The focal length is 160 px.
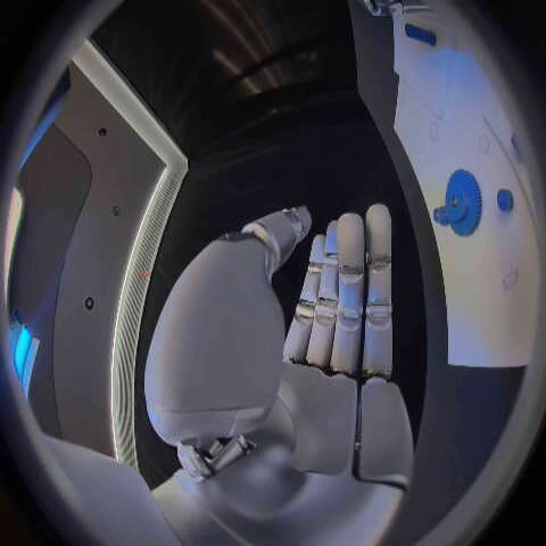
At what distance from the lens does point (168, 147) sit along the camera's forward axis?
1.264 metres

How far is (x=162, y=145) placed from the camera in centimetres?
120.0

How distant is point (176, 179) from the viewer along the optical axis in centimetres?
139.4

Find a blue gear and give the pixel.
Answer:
[461,204]

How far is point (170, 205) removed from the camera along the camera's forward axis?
53.59 inches

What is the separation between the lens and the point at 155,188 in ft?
4.041

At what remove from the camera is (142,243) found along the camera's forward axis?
1.164 metres

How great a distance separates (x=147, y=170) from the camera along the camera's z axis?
1.135 meters
